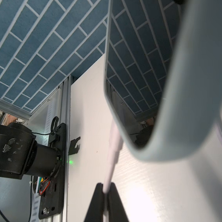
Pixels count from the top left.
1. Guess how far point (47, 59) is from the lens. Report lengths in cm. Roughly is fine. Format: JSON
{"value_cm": 43}
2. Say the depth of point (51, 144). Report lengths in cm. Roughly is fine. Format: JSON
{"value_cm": 33}
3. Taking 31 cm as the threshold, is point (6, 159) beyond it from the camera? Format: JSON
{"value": false}
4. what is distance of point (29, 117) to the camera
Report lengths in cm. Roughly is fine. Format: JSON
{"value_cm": 57}
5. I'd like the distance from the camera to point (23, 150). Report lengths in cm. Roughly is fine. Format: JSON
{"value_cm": 23}
